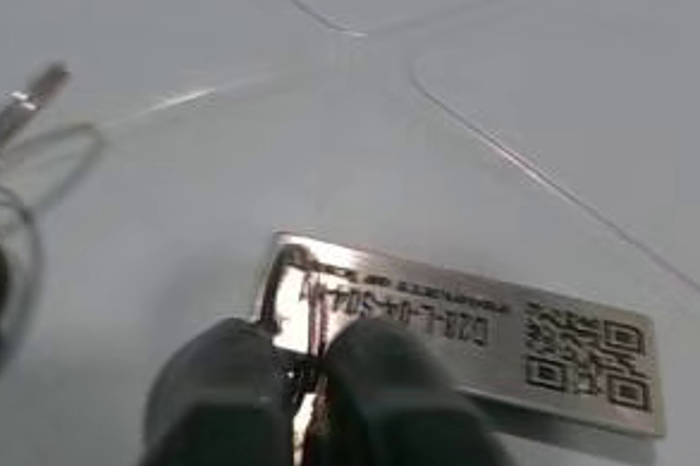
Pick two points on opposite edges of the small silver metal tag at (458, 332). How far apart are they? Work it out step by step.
True size ~ 4.8 cm
Edges: (263, 286), (660, 380)
Apparent size = sqrt((660 - 263)**2 + (380 - 286)**2) = 408 px
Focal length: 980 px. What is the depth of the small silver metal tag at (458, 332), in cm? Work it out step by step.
Depth = focal length * true size / apparent size = 980 * 4.8 / 408 = 11.5 cm
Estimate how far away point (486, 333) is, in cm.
11.6
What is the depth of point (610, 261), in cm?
12.8
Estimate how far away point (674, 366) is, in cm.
11.7
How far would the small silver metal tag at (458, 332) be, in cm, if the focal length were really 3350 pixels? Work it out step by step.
Depth = focal length * true size / apparent size = 3350 * 4.8 / 408 = 39.4 cm
